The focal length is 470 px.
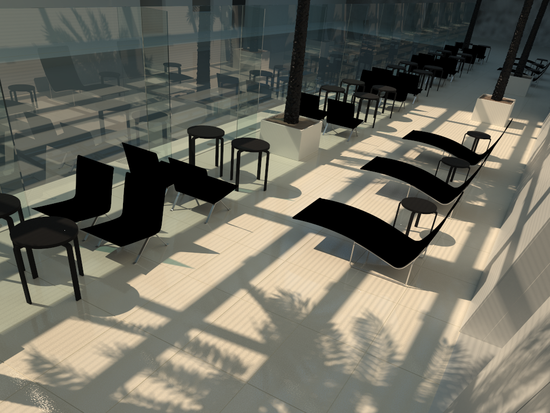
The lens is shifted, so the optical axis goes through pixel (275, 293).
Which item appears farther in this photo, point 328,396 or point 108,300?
point 108,300

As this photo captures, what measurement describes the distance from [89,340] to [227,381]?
1.54 m

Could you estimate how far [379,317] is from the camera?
5.70m

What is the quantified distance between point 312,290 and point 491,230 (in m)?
3.94

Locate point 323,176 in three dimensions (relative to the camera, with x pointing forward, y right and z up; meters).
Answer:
(9.40, 0.97, 2.36)

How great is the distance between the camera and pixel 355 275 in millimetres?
6443

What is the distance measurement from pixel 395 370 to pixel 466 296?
201 centimetres

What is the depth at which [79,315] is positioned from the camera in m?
5.18

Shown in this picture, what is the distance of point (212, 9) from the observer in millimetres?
8543

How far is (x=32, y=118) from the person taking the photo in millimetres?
6276

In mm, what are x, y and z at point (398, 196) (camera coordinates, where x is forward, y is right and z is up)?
(8904, 2344, 1846)

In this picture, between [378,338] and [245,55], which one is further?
[245,55]

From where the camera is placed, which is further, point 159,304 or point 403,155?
point 403,155

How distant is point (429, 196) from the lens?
8.27m

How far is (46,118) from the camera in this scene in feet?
21.2

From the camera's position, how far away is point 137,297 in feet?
18.3

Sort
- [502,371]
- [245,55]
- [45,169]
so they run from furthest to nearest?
1. [245,55]
2. [45,169]
3. [502,371]

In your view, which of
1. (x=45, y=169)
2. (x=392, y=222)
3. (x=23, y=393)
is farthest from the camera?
(x=392, y=222)

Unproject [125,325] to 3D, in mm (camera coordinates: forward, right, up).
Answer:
(5128, -1638, -349)

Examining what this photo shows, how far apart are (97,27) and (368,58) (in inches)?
464

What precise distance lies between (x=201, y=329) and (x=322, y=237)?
287cm

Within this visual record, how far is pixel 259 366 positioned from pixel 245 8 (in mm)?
7772

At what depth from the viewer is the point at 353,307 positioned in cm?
582
